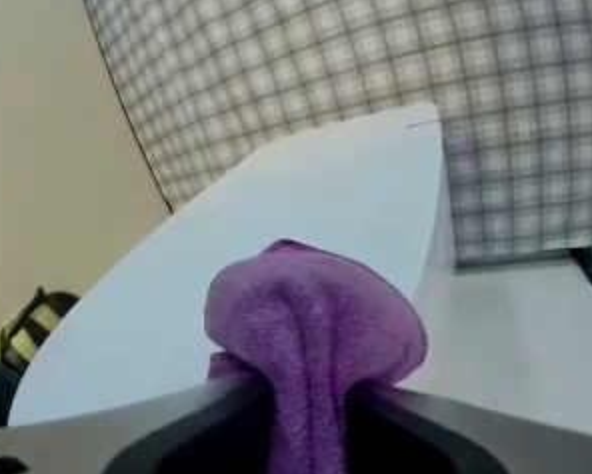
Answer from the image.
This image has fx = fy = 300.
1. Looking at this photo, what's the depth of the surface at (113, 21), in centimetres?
87.3 cm.
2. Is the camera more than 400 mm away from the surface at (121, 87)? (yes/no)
Yes.
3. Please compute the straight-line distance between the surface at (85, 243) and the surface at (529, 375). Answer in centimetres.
129.8 cm.
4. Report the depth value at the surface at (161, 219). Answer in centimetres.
120.9 cm.
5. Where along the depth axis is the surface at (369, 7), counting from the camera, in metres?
0.560 m.
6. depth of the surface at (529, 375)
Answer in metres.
0.513 m.
